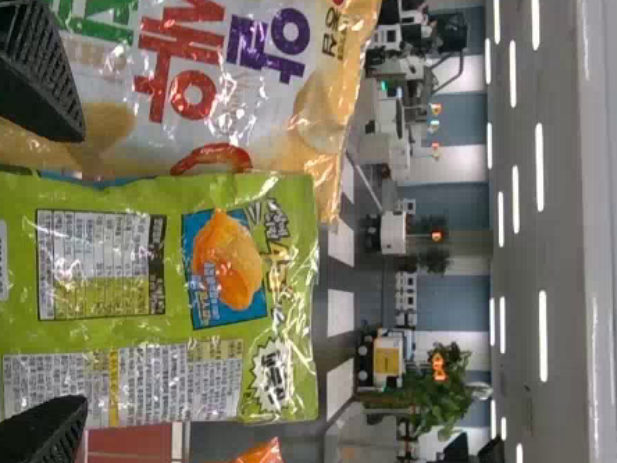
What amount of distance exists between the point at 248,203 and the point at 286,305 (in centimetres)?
6.9

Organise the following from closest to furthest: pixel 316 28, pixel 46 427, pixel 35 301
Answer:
1. pixel 46 427
2. pixel 35 301
3. pixel 316 28

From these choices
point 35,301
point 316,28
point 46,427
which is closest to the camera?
point 46,427

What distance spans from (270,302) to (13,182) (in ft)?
0.523

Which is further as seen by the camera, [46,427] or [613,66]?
[613,66]

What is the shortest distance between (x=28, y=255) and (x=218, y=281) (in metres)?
0.106

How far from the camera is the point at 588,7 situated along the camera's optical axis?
1.096 feet

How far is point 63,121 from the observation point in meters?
0.152

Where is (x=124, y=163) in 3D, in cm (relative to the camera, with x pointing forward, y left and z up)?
(33.3, 11.2, 4.1)

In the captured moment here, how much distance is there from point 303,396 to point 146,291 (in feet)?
0.408

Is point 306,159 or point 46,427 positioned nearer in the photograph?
point 46,427

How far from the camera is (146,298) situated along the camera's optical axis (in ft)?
1.022

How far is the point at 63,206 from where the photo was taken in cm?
28.9

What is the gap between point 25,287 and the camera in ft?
0.917

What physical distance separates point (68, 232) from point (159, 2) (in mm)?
141

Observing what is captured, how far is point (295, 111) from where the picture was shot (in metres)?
0.356

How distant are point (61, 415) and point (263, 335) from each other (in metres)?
0.196

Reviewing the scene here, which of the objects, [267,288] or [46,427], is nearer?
[46,427]

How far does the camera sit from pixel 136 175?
13.27 inches

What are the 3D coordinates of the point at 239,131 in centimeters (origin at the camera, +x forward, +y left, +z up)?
(34.3, 4.3, 6.2)

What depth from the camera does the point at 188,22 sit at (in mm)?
323

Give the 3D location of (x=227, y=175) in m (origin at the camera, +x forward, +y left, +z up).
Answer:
(0.341, 0.050, 0.034)

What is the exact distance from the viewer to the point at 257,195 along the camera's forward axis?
0.349m
